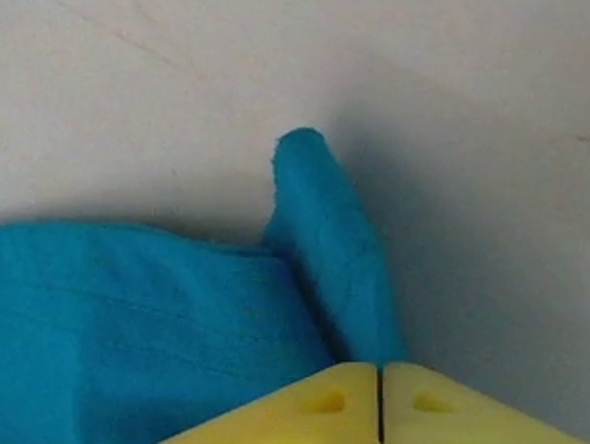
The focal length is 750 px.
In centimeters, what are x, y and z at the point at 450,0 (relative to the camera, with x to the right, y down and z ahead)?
(2.0, -2.9, 9.4)

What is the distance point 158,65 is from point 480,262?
61 millimetres

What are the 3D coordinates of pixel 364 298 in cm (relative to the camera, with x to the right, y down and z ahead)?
(1.0, 1.1, 10.9)

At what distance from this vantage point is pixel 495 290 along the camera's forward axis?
4.43 inches

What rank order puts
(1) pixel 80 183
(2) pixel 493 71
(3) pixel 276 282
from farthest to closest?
1. (1) pixel 80 183
2. (3) pixel 276 282
3. (2) pixel 493 71

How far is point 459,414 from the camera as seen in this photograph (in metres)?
0.078

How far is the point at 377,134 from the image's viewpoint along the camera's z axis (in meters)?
0.110

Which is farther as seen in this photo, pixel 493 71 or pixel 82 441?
pixel 82 441

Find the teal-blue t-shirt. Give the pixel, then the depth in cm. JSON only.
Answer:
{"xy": [12, 342], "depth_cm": 17.3}

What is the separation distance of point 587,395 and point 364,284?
1.53 inches

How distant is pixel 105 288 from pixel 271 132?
51mm

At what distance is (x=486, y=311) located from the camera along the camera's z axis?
0.115 meters

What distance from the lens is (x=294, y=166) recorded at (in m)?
0.112

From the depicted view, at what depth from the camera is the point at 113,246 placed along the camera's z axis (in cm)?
14.6

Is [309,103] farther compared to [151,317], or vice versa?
[151,317]

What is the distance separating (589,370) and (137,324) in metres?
0.081

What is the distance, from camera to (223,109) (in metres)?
0.123

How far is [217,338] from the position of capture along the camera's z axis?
0.438ft
